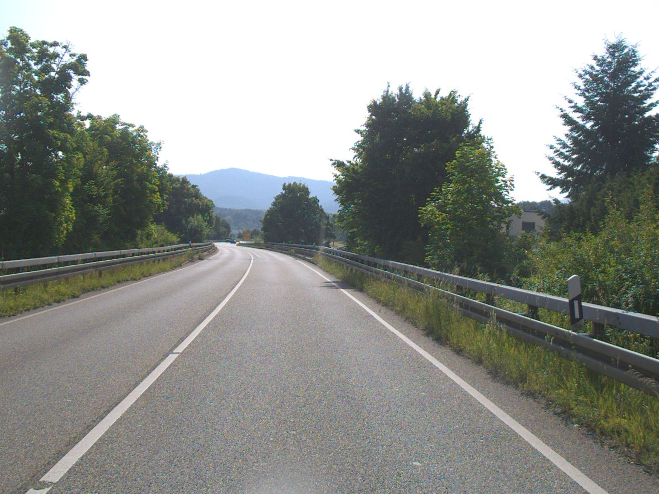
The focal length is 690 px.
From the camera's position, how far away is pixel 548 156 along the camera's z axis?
42340mm

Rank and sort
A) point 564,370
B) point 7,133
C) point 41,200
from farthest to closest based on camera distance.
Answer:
point 41,200
point 7,133
point 564,370

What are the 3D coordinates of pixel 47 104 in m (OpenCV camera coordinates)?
(-8.94, -4.31, 21.56)

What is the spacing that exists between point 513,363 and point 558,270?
3436 mm

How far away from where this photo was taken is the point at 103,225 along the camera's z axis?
29.1 m

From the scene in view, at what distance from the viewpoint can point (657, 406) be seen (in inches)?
224

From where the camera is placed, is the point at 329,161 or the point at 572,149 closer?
the point at 329,161

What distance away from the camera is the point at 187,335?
11055 millimetres

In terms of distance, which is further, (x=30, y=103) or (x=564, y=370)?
(x=30, y=103)

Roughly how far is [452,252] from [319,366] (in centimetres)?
1047

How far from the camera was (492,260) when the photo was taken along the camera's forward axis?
58.2ft

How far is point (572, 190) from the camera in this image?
44.3 meters

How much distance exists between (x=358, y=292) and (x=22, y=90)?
12.6 metres

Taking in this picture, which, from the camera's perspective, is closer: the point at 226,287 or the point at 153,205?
the point at 226,287

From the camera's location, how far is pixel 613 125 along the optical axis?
4319cm

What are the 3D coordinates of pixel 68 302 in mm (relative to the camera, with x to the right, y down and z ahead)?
(-6468, 1305, 16931)

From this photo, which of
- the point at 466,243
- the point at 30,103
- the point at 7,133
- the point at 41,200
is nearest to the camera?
the point at 466,243

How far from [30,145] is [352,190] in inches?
510

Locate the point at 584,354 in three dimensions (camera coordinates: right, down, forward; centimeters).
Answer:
(254, 102, 697)

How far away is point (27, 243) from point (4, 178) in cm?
210

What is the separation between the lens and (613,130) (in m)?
43.4

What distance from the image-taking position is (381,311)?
15709mm

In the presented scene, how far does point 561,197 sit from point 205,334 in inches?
1520
